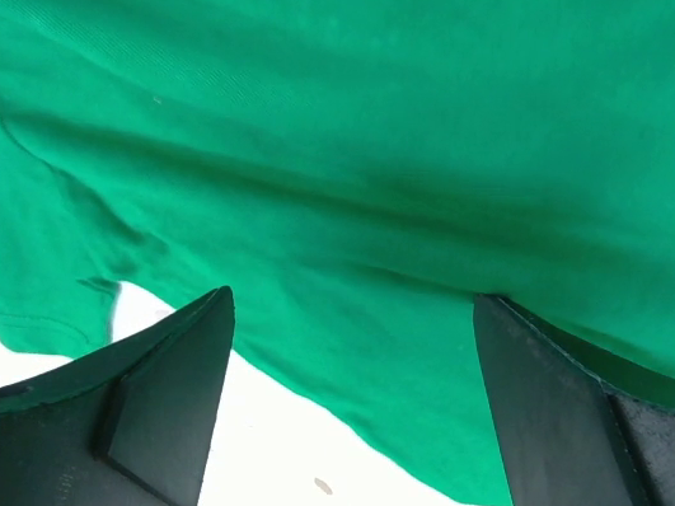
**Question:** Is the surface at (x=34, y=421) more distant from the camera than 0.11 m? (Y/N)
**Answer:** N

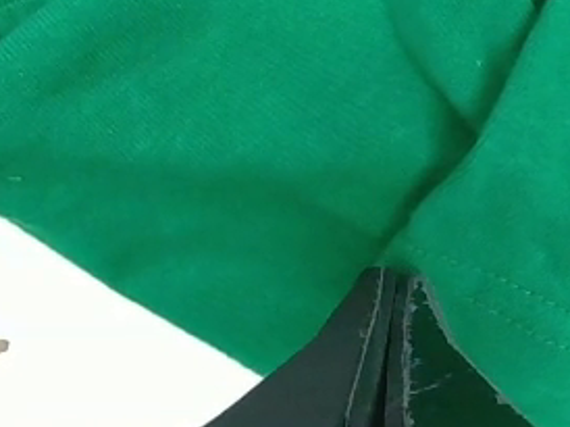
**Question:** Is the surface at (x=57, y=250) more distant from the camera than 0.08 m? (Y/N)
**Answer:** Y

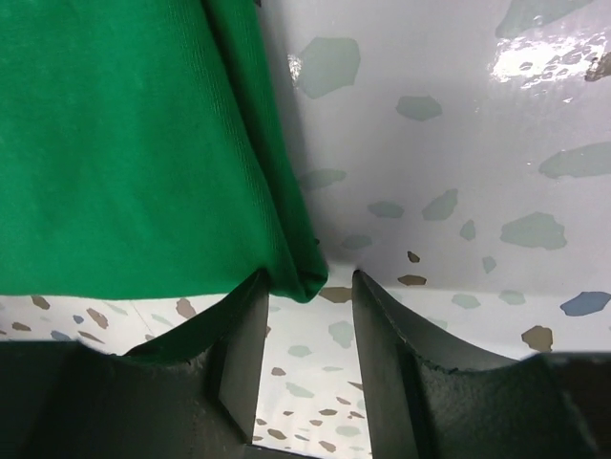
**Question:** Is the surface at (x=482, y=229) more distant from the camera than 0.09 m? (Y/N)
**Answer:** Y

